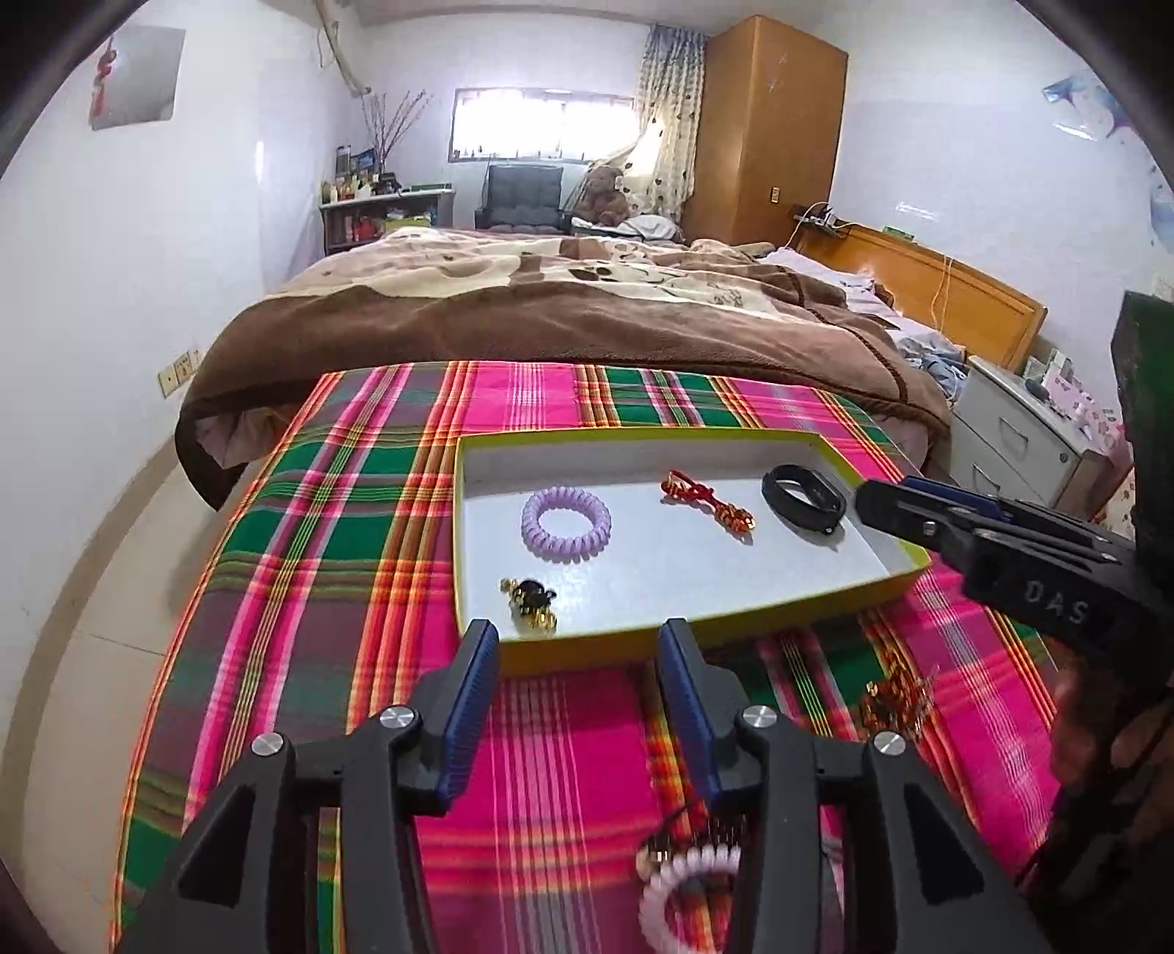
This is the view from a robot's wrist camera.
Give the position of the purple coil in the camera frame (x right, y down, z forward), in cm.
(-1.3, -0.9, 27.4)
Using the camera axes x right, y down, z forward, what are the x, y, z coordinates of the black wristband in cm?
(16.0, 0.1, 27.1)
